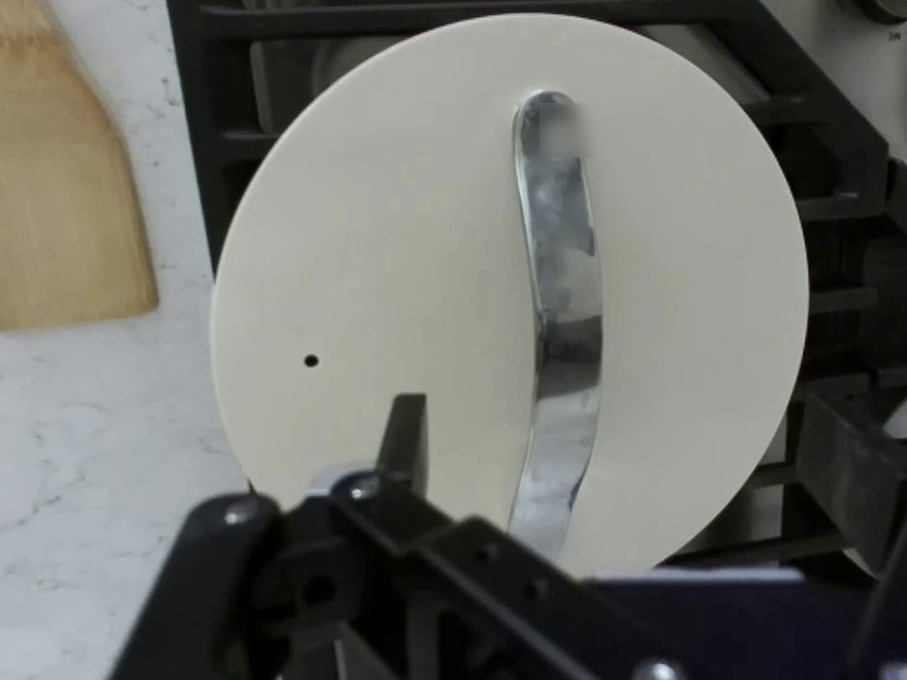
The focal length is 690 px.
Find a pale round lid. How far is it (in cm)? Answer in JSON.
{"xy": [402, 236], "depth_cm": 20.8}
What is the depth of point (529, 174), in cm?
20.1
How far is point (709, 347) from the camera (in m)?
0.23
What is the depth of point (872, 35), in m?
0.28
